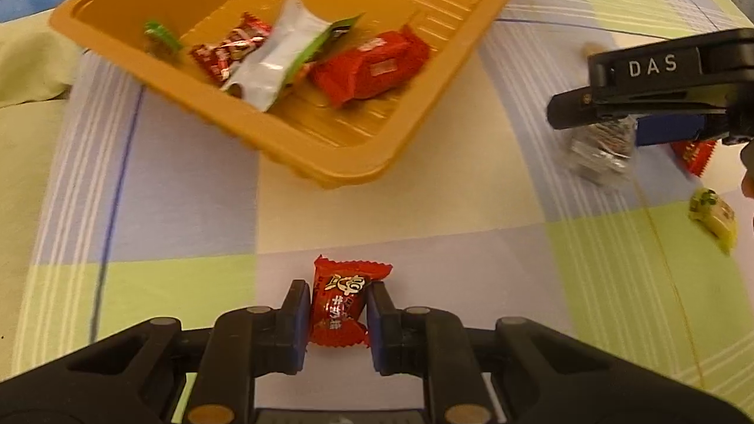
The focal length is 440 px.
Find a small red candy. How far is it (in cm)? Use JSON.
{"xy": [339, 285], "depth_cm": 14.9}
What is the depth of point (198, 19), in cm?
28.2
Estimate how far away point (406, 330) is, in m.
0.10
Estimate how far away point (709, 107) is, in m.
0.13
